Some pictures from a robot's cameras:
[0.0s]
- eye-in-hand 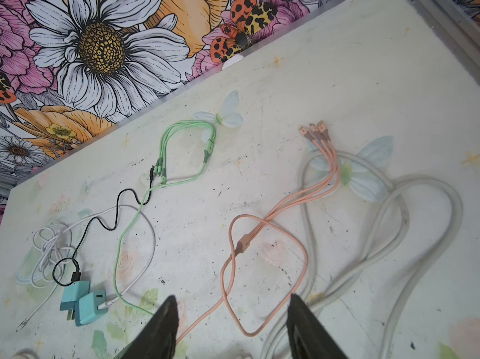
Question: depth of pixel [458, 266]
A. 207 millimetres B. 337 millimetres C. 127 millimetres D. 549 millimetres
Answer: A

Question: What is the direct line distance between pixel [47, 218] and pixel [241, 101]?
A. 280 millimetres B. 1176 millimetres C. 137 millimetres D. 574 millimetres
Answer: D

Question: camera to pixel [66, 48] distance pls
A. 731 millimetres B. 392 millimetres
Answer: B

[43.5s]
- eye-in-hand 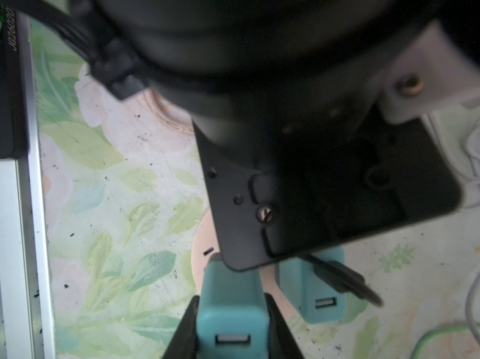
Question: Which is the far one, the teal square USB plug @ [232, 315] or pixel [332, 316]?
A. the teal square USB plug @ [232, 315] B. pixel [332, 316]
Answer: B

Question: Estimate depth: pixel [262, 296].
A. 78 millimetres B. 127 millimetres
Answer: A

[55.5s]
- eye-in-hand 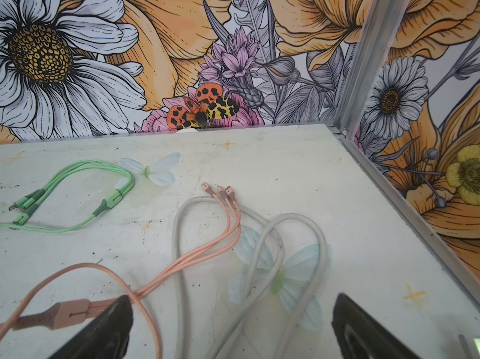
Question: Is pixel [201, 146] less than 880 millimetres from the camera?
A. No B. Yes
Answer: B

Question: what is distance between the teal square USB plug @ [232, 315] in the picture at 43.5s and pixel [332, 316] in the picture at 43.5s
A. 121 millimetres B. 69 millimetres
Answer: B

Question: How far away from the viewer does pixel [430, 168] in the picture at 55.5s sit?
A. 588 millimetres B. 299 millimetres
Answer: B

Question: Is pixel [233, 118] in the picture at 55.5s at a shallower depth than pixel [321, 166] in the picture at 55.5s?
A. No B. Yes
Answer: A

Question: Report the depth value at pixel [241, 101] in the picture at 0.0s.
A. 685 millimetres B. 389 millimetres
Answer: B

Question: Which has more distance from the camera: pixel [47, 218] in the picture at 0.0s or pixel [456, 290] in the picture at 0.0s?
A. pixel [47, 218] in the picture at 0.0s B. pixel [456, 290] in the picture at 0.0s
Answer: A

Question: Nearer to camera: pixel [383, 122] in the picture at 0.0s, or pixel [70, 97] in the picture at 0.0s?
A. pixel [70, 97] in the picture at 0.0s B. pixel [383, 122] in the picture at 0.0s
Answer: B

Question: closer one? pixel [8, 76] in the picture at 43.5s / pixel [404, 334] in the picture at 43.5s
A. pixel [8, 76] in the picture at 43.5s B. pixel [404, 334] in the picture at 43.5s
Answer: A

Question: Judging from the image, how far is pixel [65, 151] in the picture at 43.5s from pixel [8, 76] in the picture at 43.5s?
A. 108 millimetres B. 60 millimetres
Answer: B

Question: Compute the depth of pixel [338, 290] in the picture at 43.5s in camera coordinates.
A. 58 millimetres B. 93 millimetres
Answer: B

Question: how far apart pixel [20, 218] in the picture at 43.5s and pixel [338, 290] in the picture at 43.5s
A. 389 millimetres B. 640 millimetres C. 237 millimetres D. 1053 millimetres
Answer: C

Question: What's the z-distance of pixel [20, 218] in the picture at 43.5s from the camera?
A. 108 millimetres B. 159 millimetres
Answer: B

